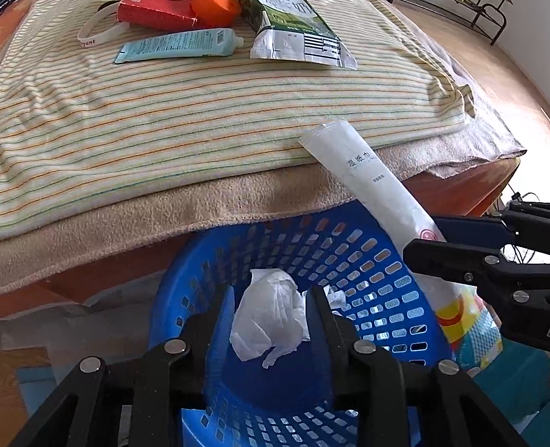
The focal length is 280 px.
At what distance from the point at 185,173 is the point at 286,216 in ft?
0.21

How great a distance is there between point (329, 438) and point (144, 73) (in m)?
0.37

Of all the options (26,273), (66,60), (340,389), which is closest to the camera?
(340,389)

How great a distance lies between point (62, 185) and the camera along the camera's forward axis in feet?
0.43

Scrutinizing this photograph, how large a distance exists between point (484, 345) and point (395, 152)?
15.1cm

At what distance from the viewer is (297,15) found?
0.698ft

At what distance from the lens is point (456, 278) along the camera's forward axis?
11.0 centimetres

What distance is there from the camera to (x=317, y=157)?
0.538 feet

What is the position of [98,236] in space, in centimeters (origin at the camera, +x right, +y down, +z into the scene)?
(-9.5, 0.7, 13.3)

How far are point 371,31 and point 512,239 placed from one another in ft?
1.04

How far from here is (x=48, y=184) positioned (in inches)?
5.07

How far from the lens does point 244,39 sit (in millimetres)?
218

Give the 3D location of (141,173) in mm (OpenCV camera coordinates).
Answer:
(-73, -27, 142)

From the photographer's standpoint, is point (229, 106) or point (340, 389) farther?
point (229, 106)

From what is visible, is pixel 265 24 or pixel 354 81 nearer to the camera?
pixel 265 24

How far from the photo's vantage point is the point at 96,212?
0.440 feet

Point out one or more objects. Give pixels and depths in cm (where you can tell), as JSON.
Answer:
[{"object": "orange cap", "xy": [216, 6], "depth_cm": 19.4}, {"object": "blue perforated basket", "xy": [383, 280]}, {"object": "striped blanket", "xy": [174, 113], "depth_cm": 17.2}, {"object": "metal rack", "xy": [481, 7]}, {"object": "teal tube", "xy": [179, 45], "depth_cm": 18.9}, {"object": "crumpled white tissue", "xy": [271, 317]}]

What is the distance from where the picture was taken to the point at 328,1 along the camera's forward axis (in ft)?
1.03
